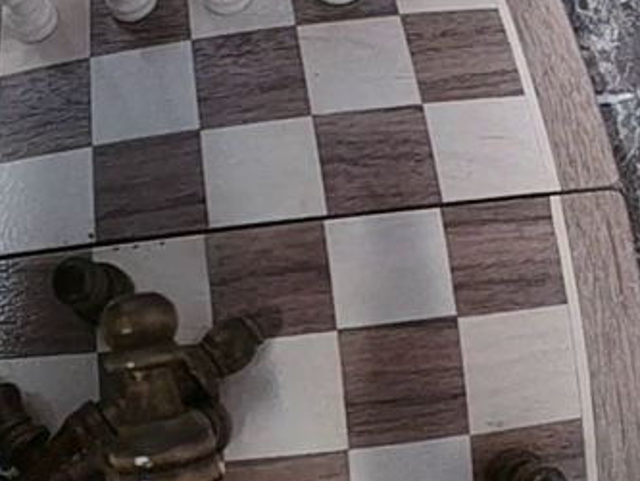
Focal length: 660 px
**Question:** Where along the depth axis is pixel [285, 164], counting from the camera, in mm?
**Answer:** 173 millimetres

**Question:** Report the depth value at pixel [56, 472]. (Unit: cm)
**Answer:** 13.3 centimetres

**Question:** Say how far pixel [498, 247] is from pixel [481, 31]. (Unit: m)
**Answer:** 0.064 metres

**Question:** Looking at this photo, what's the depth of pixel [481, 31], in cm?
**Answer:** 18.5 centimetres

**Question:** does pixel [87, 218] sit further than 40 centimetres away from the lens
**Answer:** no

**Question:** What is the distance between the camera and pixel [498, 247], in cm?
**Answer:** 16.8 centimetres

